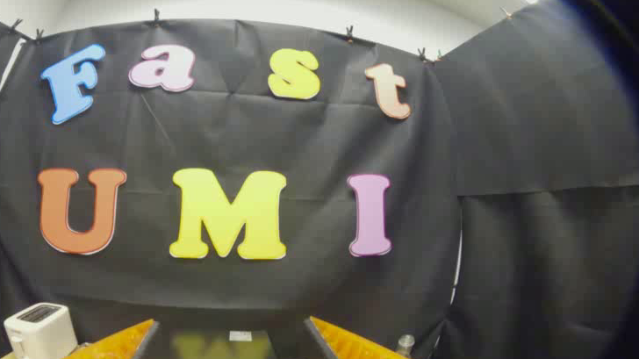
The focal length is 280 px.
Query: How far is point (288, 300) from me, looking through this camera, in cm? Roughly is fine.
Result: 81 centimetres
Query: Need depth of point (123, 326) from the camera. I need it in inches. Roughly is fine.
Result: 23 inches
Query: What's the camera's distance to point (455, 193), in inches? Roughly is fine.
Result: 44 inches
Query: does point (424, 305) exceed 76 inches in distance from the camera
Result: no
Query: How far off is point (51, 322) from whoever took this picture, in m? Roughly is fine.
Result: 0.38 metres
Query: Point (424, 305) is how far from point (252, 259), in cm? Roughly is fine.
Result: 72 centimetres
